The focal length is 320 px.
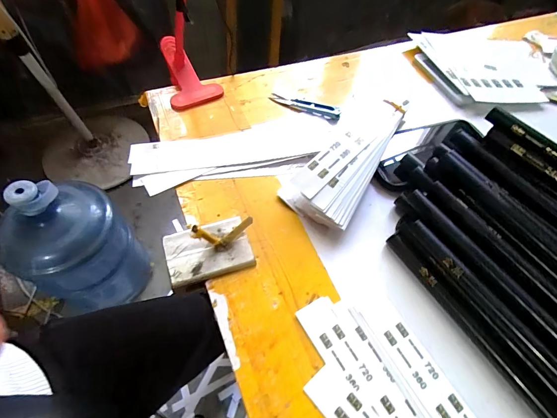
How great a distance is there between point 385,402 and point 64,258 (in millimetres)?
728

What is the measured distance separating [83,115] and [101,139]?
23.9cm

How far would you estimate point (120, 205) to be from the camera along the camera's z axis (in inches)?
46.78

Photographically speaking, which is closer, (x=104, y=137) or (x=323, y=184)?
(x=323, y=184)

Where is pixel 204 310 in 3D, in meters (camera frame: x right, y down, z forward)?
(-0.139, 0.191, 0.596)

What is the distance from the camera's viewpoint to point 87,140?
1.213 metres

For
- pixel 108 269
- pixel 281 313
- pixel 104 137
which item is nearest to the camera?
pixel 281 313

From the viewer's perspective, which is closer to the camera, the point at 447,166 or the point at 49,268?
the point at 447,166

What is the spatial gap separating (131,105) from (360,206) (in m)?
1.398

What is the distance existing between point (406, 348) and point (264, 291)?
13.5 cm

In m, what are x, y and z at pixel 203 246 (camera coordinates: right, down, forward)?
(-0.075, 0.037, 0.314)

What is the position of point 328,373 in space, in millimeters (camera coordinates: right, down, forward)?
(42, 138, 264)

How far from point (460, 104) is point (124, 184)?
1.135 meters

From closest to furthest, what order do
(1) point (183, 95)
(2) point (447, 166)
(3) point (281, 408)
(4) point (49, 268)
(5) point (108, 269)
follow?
(3) point (281, 408) → (2) point (447, 166) → (1) point (183, 95) → (4) point (49, 268) → (5) point (108, 269)

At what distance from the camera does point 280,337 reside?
0.278 m

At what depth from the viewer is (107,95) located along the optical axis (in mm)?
1653

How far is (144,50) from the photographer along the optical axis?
1413 millimetres

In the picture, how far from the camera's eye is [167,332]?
540mm

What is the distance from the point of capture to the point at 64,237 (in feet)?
2.368

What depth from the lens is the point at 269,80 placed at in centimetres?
46.4

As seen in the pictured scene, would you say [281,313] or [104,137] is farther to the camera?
[104,137]

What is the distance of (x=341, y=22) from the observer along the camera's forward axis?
165.3 cm

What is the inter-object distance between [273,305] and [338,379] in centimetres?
8.1
